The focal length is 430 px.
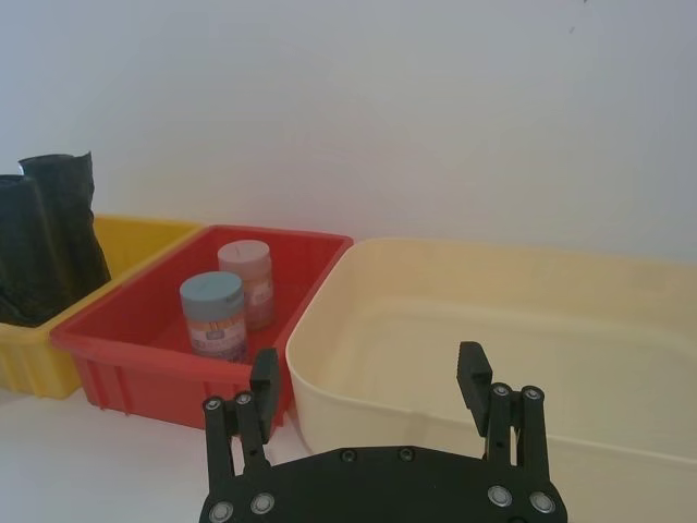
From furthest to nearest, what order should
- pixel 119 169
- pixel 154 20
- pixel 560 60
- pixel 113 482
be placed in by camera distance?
pixel 119 169
pixel 154 20
pixel 560 60
pixel 113 482

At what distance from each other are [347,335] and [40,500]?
259 mm

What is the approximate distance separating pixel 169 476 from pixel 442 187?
37.7 cm

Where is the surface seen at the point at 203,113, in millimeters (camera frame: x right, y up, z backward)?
(-188, 188, -542)

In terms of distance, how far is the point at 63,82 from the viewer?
0.57 meters

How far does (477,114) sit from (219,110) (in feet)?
1.02

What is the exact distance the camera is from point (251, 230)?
51.1 centimetres

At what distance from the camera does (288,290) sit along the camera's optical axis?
509 millimetres

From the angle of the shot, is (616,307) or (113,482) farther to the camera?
(616,307)

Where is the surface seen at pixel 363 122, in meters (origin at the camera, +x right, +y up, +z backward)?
(0.014, 0.156, -0.479)

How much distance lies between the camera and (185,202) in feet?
1.99

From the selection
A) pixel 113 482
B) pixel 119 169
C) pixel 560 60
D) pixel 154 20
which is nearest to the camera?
pixel 113 482

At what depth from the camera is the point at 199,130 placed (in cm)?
55.4

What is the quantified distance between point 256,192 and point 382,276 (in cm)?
22.0

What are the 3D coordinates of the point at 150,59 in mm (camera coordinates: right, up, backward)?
(-246, 249, -523)

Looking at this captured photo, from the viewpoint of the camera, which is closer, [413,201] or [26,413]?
[26,413]

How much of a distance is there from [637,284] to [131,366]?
1.448 feet

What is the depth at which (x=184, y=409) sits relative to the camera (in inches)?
12.79

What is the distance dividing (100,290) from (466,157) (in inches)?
14.99

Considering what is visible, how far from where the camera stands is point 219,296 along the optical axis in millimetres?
342

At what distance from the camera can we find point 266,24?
1.522 ft

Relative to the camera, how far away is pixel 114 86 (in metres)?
0.55

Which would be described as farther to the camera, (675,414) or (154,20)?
(154,20)
